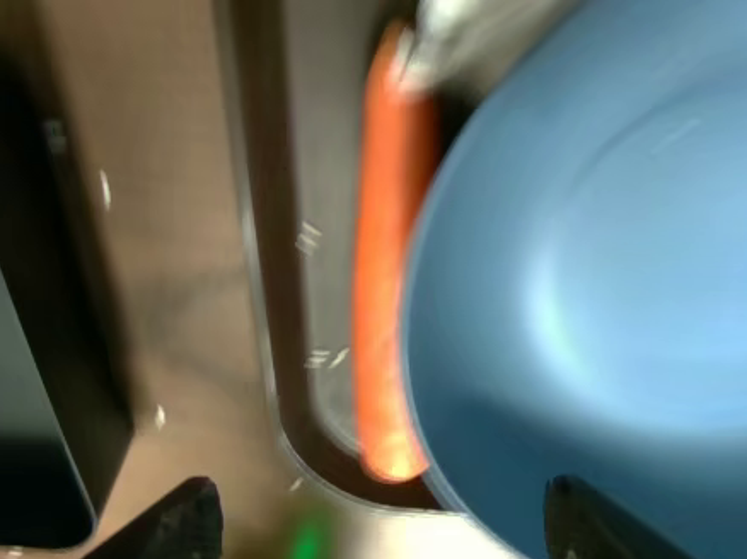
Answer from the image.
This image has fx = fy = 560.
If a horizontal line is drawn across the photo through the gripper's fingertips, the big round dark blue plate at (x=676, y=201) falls above it.
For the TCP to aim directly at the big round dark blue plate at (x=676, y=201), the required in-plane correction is 8.8 cm to the right and 2.8 cm up.
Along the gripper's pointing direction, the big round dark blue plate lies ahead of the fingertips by 9.1 cm.
